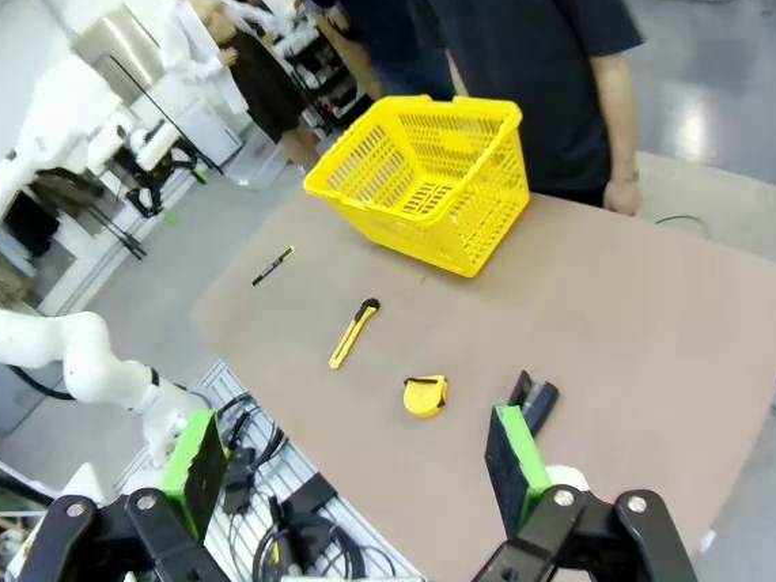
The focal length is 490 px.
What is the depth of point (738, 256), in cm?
53.4
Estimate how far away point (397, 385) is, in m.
0.743
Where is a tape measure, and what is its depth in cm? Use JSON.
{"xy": [427, 396], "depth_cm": 67.2}
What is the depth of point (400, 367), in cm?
76.2
